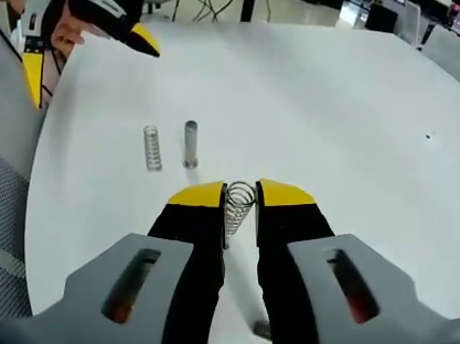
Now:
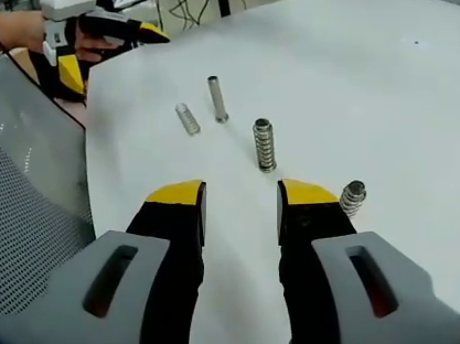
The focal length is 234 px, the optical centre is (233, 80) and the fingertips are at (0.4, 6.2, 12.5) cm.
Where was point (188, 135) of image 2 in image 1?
[146, 168]
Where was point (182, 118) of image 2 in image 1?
[147, 143]
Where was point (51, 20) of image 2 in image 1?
out of view
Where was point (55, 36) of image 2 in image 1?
[31, 18]
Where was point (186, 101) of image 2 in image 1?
[158, 126]
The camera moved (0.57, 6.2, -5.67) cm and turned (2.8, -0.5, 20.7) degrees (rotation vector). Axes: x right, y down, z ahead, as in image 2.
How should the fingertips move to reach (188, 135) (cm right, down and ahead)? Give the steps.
Match in image 1: (146, 168)
Lens distortion: too large to triangulate
Estimated depth ≈ 27.3 cm
Right of the camera ≈ -5.5 cm
Down from the camera ≈ 6.6 cm
Offset = (right, down, depth) - fingertips = (-5.5, 6.6, 27.3) - (0.4, 6.2, 12.5) = (-5.9, 0.4, 14.8) cm
Is that point where the fingertips would close? no
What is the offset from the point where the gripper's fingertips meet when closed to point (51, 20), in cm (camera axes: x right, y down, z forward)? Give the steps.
Match in image 1: out of view, so can't triangulate
Estimated depth ≈ 20.6 cm
Right of the camera ≈ -21.4 cm
Down from the camera ≈ -7.1 cm
Offset = (right, down, depth) - fingertips = (-21.4, -7.1, 20.6) - (0.4, 6.2, 12.5) = (-21.8, -13.3, 8.1) cm
Is that point where the fingertips would close? no
